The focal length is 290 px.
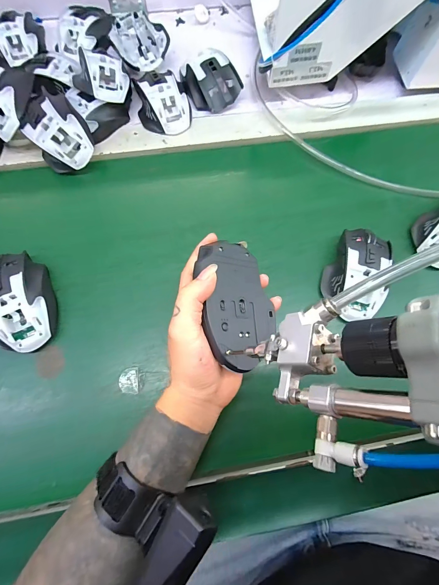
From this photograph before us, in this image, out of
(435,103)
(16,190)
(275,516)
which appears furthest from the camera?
(435,103)

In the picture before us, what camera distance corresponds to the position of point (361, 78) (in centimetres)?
45.2

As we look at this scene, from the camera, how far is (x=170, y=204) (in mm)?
393

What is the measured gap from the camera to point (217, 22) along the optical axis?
48.7 cm

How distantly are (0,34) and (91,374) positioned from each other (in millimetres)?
512

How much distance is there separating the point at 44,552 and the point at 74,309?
0.708 feet

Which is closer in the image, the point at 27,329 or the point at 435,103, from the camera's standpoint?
the point at 27,329

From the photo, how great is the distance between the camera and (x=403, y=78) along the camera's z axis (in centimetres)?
43.9

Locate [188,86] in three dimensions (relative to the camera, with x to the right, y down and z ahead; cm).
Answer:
(-4.5, -30.1, 41.8)

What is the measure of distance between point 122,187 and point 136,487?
360 millimetres

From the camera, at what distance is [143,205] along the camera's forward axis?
0.394m

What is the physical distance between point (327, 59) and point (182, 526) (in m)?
0.532

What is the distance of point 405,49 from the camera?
1.399 feet

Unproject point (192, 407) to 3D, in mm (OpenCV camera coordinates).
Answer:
(-21, 91, 228)

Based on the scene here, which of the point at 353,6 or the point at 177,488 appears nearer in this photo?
the point at 177,488

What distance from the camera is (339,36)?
358 millimetres

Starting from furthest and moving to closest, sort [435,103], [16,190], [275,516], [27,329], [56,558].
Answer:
[435,103] → [16,190] → [27,329] → [275,516] → [56,558]

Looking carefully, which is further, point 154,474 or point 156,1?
point 156,1

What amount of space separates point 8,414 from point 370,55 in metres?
0.668

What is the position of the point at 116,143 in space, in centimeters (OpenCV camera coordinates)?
(-14.5, -21.0, 40.2)

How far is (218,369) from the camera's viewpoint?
0.234 m

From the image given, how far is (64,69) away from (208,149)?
0.762ft

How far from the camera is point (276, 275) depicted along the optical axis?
352 millimetres
